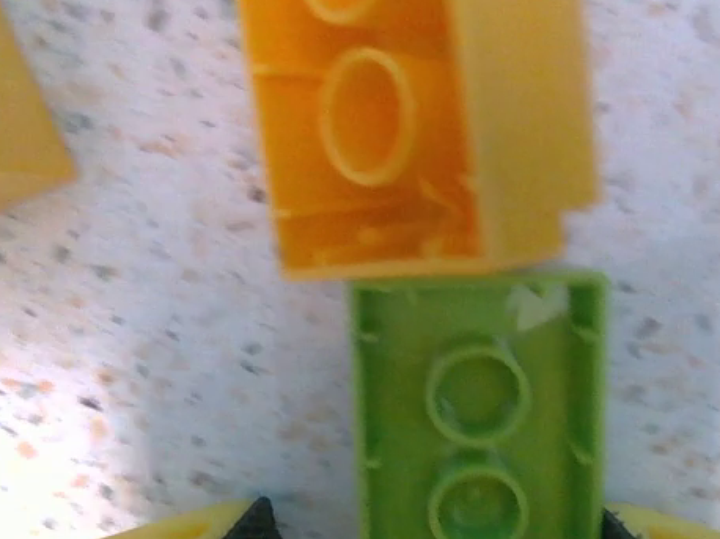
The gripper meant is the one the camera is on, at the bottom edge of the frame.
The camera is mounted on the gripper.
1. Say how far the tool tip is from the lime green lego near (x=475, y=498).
14 millimeters.
